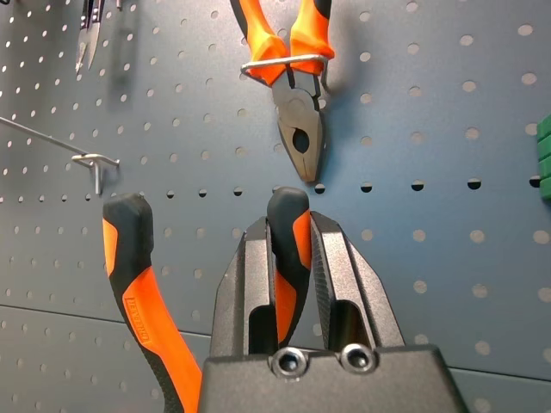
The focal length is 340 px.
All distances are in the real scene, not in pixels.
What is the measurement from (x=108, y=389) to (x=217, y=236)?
0.126 metres

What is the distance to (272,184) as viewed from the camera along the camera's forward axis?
0.648 ft

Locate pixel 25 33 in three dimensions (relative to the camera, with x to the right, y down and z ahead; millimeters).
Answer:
(-221, -155, 301)

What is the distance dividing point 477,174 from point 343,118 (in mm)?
72

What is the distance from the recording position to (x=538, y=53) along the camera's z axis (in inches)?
6.22

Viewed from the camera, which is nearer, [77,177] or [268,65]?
[268,65]

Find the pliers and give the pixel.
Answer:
[142, 293]

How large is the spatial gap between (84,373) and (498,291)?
0.826 ft

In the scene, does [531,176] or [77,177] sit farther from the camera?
[77,177]

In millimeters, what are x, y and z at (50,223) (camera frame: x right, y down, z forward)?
(-170, 13, 258)

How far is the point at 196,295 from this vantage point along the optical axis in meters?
0.205

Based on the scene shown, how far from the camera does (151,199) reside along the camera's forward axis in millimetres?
227

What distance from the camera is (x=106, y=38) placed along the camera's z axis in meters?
0.264

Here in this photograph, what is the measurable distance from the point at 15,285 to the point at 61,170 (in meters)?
0.097

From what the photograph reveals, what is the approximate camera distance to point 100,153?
250mm

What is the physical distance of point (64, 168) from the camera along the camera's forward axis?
0.855 ft

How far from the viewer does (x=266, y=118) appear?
20.5cm
